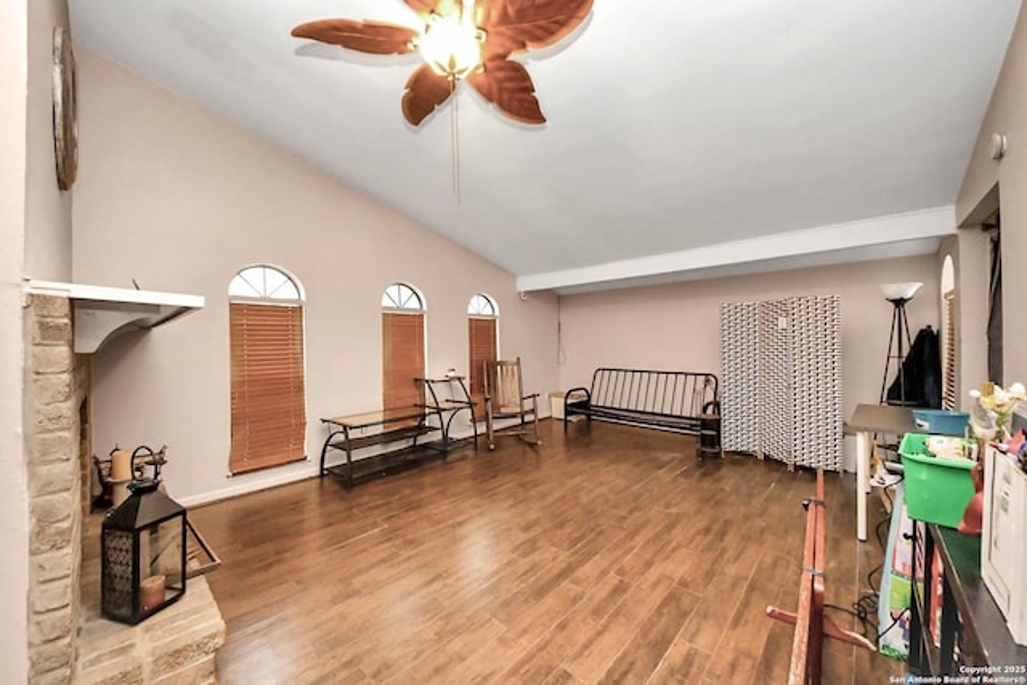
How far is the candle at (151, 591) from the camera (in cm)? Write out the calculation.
Edges: (152, 575), (152, 610)
Physical size ≈ 13.1 cm
Size in pixels = 610 - 575 = 35 px
Focal length ≈ 410 px
Distance from the camera = focal length · physical size / size in pixels = 410 · 13.1 / 35 = 153.5 cm
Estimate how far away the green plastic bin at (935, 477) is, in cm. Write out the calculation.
Edges: (930, 436), (930, 524)
Physical size ≈ 25.5 cm
Size in pixels = 524 - 436 = 88 px
Distance from the camera = focal length · physical size / size in pixels = 410 · 25.5 / 88 = 118.8 cm
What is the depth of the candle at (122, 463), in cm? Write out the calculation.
Edges: (120, 448), (120, 481)
Physical size ≈ 19.0 cm
Size in pixels = 481 - 448 = 33 px
Distance from the camera = focal length · physical size / size in pixels = 410 · 19.0 / 33 = 236.1 cm
